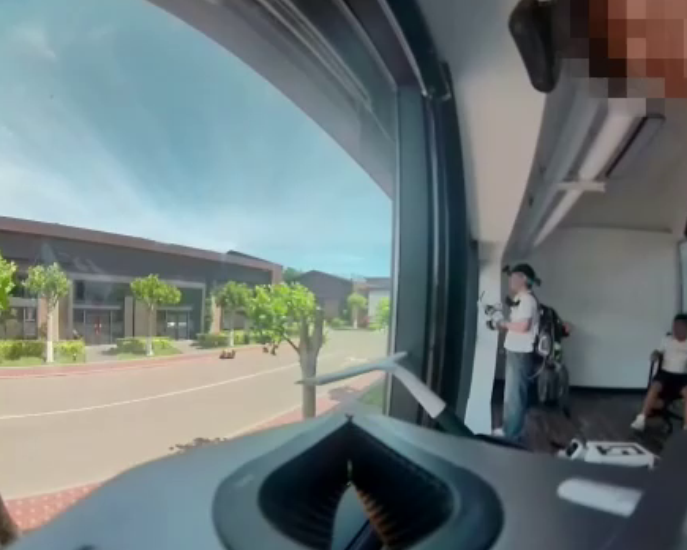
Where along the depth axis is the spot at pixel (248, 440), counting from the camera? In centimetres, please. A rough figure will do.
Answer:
Depth: 7 cm.
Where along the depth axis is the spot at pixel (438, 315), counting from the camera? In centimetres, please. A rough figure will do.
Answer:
Depth: 41 cm.
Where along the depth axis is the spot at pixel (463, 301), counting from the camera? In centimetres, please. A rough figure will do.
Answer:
Depth: 42 cm.
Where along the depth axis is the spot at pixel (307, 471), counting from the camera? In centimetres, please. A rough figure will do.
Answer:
Depth: 7 cm.
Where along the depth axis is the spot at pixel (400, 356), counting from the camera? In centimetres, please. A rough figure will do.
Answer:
Depth: 40 cm.
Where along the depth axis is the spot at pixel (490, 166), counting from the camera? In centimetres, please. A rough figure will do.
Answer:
Depth: 78 cm.
